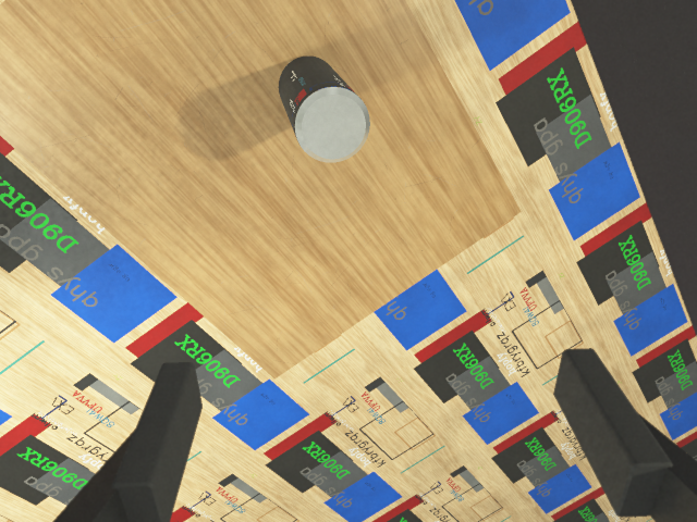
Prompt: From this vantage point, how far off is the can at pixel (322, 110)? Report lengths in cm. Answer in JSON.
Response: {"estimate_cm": 36.6}

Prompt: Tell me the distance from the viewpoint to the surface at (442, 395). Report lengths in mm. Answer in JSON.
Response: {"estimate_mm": 717}

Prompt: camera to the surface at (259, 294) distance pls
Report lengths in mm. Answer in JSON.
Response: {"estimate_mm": 584}

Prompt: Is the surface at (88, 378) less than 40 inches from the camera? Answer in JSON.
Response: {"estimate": true}

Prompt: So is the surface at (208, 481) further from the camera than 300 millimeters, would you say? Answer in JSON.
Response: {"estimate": true}

